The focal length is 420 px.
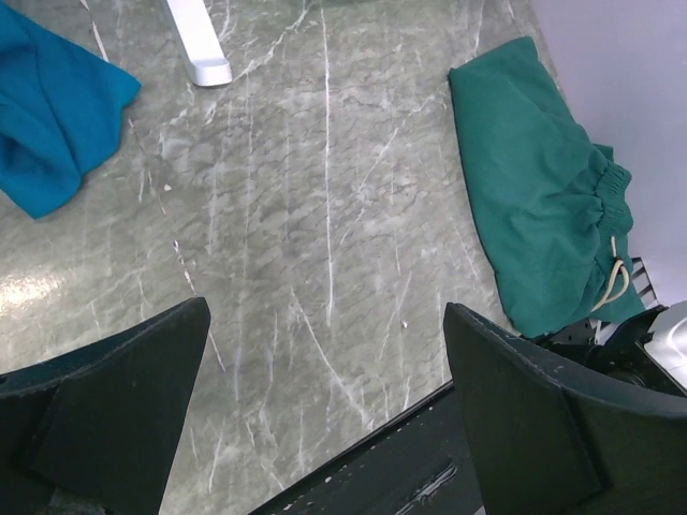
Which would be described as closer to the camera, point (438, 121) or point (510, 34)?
point (438, 121)

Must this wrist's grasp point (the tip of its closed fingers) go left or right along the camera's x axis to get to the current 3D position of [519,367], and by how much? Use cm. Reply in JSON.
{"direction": "right", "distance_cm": 4.3}

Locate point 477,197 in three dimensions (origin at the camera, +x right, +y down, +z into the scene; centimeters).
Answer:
(15.3, -7.0, 47.4)

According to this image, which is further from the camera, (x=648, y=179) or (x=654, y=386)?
(x=648, y=179)

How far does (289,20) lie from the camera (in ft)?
1.328

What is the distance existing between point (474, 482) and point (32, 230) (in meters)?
0.439

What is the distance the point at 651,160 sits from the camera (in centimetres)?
59.3

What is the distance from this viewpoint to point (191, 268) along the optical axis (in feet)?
1.062

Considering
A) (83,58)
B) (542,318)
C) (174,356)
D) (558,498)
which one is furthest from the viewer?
(542,318)

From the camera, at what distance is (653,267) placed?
25.16 inches

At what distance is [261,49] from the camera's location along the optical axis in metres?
0.384

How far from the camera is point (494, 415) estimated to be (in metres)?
0.101

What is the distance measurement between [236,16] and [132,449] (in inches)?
15.30

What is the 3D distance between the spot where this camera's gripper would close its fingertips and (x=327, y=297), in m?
0.227

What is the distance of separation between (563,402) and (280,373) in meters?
0.295

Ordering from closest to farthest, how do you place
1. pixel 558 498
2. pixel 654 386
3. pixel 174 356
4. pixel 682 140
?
pixel 558 498, pixel 174 356, pixel 654 386, pixel 682 140

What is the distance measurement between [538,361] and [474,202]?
40.9 cm

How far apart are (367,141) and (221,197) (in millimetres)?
165

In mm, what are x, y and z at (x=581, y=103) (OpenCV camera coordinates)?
(369, -242, 641)

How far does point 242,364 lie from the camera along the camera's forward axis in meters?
0.330

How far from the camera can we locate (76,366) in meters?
0.085

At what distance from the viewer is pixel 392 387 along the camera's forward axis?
1.289ft

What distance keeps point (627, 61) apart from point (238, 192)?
578mm

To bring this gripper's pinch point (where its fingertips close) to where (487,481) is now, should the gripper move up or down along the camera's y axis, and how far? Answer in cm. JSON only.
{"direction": "down", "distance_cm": 3.8}

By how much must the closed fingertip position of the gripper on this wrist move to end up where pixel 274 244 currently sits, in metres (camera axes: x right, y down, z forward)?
(-0.052, -0.031, 0.210)

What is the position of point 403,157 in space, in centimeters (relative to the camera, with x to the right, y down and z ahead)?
(6.5, -10.9, 44.6)

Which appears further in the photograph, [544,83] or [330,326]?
[544,83]
